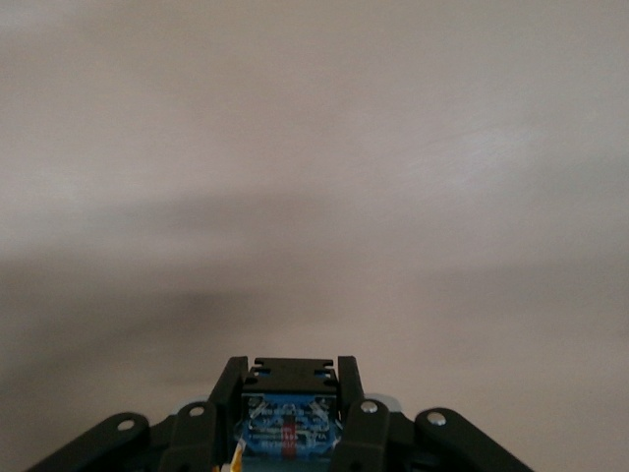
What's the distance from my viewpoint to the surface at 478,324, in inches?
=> 13 inches, roughly.
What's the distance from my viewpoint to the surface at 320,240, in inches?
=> 13 inches, roughly.
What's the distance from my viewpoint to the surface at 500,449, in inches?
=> 4 inches, roughly.
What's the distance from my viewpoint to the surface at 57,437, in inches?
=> 14 inches, roughly.
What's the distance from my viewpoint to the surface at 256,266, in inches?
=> 13 inches, roughly.
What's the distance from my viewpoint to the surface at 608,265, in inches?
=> 13 inches, roughly.
